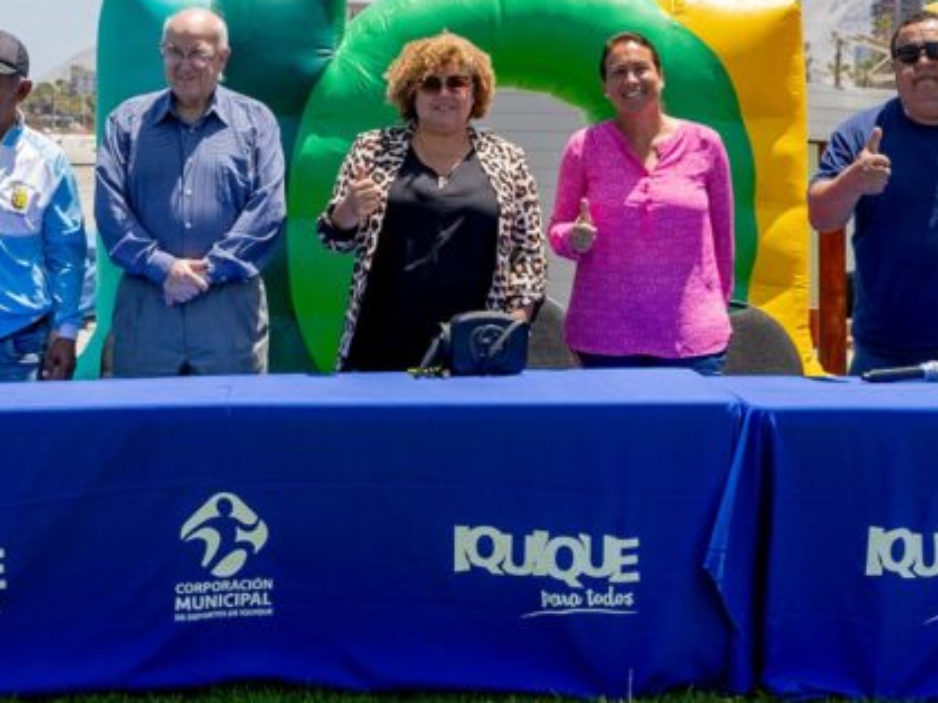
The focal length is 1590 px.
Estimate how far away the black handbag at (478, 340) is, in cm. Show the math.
Endpoints: (412, 372), (529, 324)
Physical size ≈ 28.9 cm
Size in pixels = sqrt((529 - 412)^2 + (372 - 324)^2) = 126 px
Distance from the camera = focal length * physical size / size in pixels = 1590 * 28.9 / 126 = 364.7 cm
